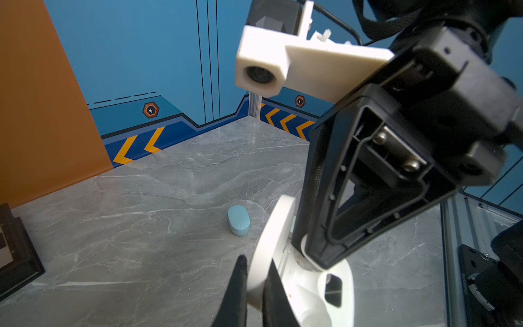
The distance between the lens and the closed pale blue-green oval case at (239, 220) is 14.4 inches.
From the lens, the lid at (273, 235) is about 3.4 inches away.
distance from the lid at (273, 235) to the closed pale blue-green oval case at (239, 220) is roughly 11.5 inches
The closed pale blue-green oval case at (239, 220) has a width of 1.7 inches.
